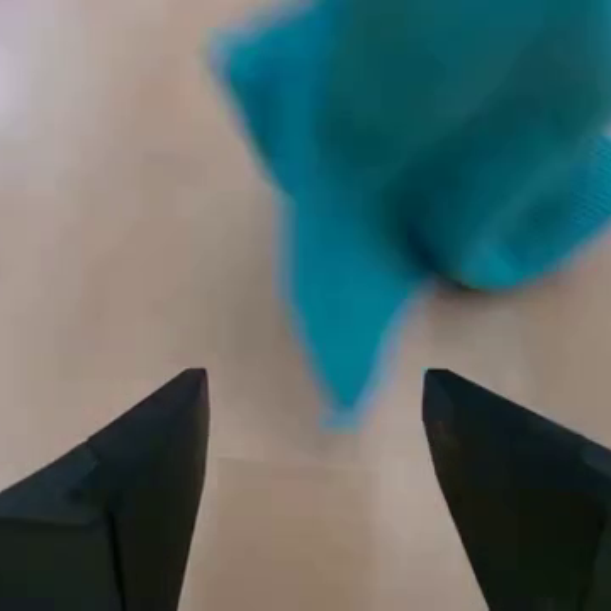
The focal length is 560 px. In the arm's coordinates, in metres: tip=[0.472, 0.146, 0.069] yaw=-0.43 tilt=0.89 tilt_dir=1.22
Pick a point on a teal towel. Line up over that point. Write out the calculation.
Teal towel: at (428, 107)
Spot straight below the gripper: (329, 479)
Gap right in the picture: about 0.024 m
Gap up in the picture: about 0.057 m
Picture right, in the arm's axes = (cos(yaw), sin(yaw)) = (cos(-0.43), sin(-0.43)) = (0.909, -0.417)
Picture up, in the arm's axes = (-sin(yaw), cos(yaw)) = (0.417, 0.909)
Move = gap right * picture right + gap up * picture up = 0.024 * (0.909, -0.417) + 0.057 * (0.417, 0.909) = (0.046, 0.042) m
Goal = tip + move = (0.472, 0.146) + (0.046, 0.042) = (0.518, 0.188) m
Distance to move = sqrt(0.046^2 + 0.042^2) = 0.062 m
Lined up before the move (within 0.02 m)? 0.062 >= 0.02, so no
